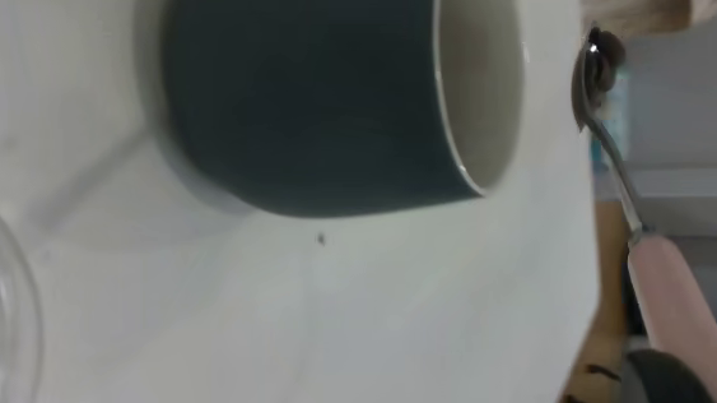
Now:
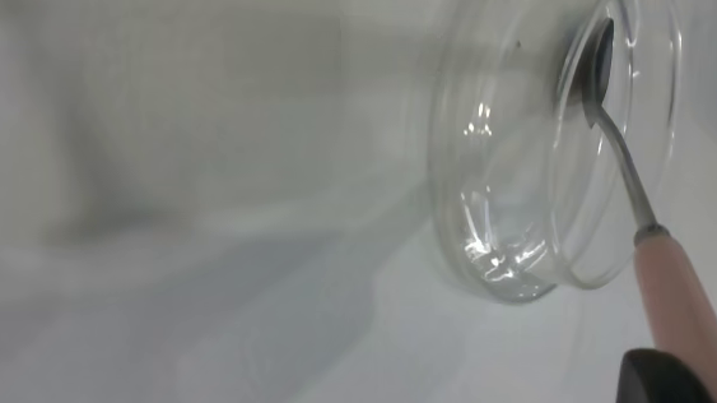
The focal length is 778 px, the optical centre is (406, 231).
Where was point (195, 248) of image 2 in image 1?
out of view
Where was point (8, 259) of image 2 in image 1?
out of view
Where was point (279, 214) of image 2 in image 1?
out of view
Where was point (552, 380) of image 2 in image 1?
out of view
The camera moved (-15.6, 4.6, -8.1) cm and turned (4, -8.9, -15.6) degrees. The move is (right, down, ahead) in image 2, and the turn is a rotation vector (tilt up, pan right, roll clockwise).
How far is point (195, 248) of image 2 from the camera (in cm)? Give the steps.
Match in image 1: out of view, so can't triangulate
Depth ≈ 13.3 cm
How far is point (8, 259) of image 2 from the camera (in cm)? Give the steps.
Match in image 1: out of view, so can't triangulate
Depth ≈ 10.7 cm
